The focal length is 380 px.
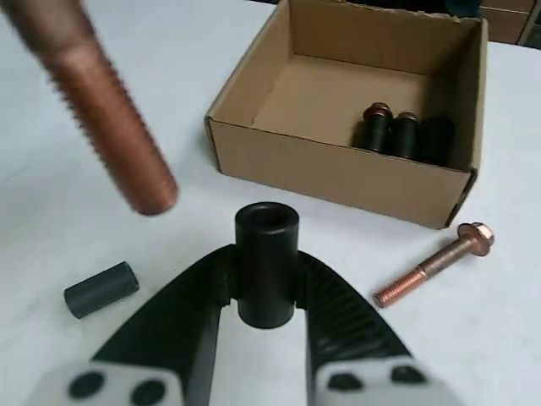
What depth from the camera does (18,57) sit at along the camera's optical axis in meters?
0.361

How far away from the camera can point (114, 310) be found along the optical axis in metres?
0.209

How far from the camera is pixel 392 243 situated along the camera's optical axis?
227 mm

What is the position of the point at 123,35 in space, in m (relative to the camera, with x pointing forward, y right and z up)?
(0.374, -0.151, 0.163)

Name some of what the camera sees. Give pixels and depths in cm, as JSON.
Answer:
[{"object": "loose sleeve", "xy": [101, 288], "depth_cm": 20.0}, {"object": "black sleeve", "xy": [265, 260], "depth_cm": 11.6}, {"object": "loose bolt", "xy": [436, 260], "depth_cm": 20.9}]

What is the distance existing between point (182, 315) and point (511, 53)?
0.362 metres

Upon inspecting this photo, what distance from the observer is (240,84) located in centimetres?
25.2

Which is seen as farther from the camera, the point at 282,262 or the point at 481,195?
the point at 481,195

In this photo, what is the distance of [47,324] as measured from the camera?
206 millimetres

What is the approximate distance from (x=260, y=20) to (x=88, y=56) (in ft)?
1.211

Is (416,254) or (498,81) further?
(498,81)

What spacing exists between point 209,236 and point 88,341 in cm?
8.4

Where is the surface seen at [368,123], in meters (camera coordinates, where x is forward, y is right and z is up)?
(0.263, 0.062, 0.055)

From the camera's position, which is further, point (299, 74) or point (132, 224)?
point (299, 74)

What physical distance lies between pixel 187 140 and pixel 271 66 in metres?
0.089

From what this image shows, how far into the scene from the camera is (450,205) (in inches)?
8.32

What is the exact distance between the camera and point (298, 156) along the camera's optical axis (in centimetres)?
22.4

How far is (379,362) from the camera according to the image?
8.0 cm
